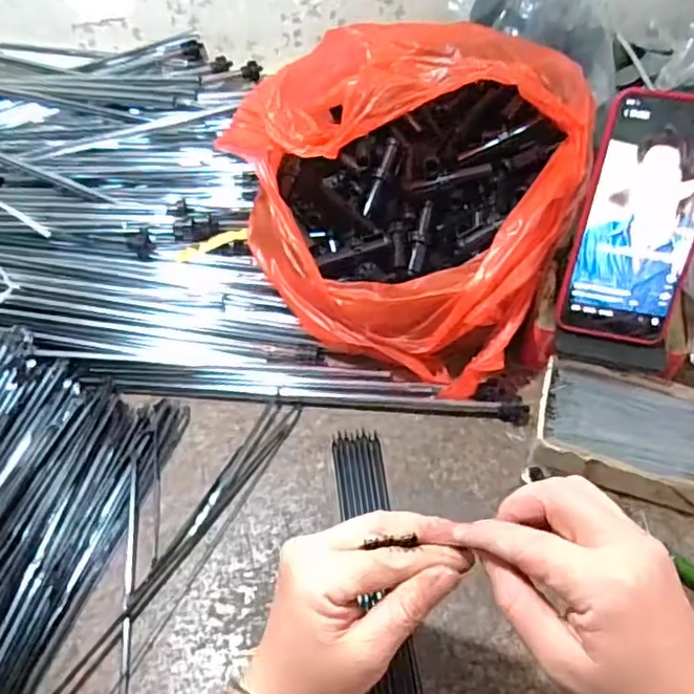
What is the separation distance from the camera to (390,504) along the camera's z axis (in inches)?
17.20

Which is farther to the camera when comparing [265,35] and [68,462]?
[265,35]

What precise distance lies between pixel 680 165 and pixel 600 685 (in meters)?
0.332

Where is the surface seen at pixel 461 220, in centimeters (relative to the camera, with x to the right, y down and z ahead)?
(9.6, -10.5, 52.8)

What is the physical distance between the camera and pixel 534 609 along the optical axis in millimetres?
253

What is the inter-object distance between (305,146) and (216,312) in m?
0.165

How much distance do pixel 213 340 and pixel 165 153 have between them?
232 millimetres

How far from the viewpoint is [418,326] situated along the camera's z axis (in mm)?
473

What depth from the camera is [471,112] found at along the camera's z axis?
0.532 meters

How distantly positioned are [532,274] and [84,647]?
1.298 ft

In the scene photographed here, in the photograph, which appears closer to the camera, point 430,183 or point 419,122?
point 430,183

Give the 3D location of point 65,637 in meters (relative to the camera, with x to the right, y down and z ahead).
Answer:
(-0.177, 0.183, 0.380)

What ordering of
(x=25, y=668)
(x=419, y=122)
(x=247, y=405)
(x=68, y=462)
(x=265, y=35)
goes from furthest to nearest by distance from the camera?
1. (x=265, y=35)
2. (x=419, y=122)
3. (x=247, y=405)
4. (x=68, y=462)
5. (x=25, y=668)

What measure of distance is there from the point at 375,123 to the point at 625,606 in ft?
1.141

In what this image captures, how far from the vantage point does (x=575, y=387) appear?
468mm

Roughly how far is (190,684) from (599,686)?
246mm

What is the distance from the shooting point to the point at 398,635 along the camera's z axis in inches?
10.76

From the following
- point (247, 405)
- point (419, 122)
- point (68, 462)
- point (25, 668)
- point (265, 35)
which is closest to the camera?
point (25, 668)

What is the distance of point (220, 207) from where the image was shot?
0.606m

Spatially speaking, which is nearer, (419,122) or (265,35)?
(419,122)

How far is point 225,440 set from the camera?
474 mm

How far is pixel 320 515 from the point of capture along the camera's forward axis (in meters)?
0.434

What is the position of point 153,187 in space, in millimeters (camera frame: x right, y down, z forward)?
(-187, -154, 610)
